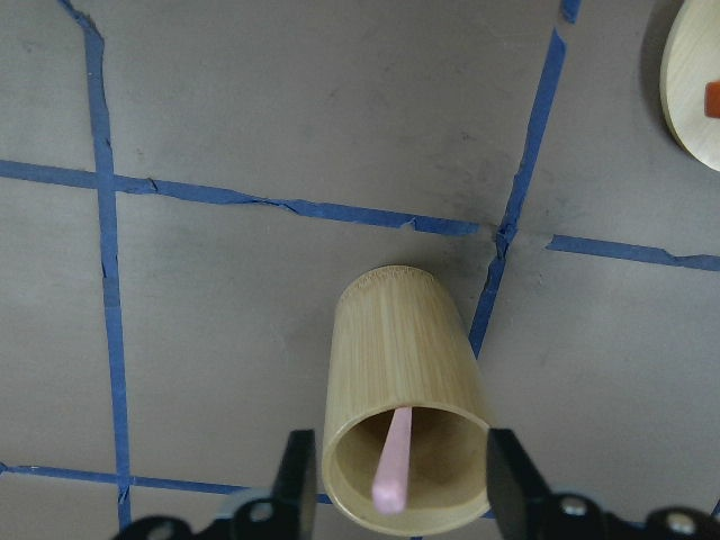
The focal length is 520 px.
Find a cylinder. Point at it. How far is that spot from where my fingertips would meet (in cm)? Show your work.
Where the fingertips would meet: pixel (401, 462), depth ≈ 16.0 cm
Cylinder: pixel (401, 353), depth ≈ 23.7 cm
Ahead = object depth - fingertip depth = 23.7 - 16.0 = 7.7 cm
Right of the fingertips ≈ 0.5 cm
Down from the fingertips ≈ -2.0 cm
Total distance = sqrt(ahead^2 + right^2 + down^2) = sqrt(7.7^2 + 0.5^2 + (-2.0)^2) = 8.0 cm
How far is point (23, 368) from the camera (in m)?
0.352
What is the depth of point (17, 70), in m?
0.270
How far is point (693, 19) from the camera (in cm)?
25.3
